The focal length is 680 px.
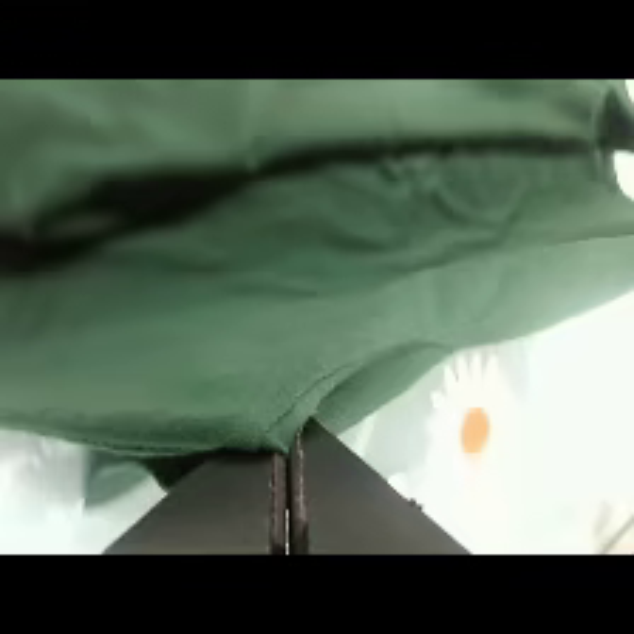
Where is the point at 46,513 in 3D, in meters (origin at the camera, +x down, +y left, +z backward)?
(0.082, 0.110, -0.300)

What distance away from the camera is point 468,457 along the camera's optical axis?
50.1cm

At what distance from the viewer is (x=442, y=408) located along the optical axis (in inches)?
18.99

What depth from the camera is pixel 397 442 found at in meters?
0.450

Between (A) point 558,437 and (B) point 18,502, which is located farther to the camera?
(A) point 558,437

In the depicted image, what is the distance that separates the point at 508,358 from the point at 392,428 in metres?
0.149

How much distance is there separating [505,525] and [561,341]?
0.566 feet

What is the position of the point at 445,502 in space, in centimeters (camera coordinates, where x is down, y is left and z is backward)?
(12.4, -10.7, -48.2)

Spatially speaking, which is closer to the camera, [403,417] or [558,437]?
[403,417]

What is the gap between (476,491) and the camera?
20.00 inches

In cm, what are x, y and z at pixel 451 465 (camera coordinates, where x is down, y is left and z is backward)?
(9.9, -11.2, -48.7)

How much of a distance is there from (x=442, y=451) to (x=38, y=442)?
0.937 feet

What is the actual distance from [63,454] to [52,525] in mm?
31

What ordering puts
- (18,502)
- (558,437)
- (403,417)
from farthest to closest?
(558,437)
(403,417)
(18,502)

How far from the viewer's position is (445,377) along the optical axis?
0.488 m

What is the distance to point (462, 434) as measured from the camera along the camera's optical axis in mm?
498

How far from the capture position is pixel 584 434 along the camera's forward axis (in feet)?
2.020

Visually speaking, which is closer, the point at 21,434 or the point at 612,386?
the point at 21,434

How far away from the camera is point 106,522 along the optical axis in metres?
0.320

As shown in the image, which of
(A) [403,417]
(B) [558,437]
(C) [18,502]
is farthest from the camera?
(B) [558,437]

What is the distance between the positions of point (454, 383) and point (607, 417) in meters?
0.239

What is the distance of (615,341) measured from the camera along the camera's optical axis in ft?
2.179
